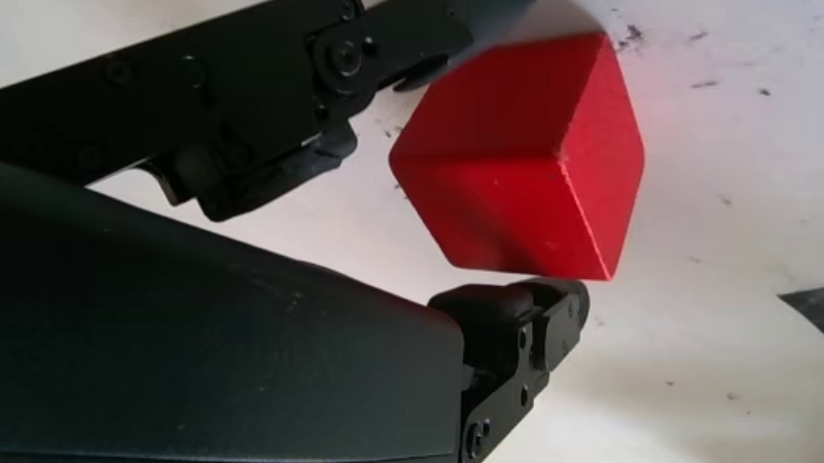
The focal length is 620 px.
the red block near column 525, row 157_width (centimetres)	7
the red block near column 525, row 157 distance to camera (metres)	0.14
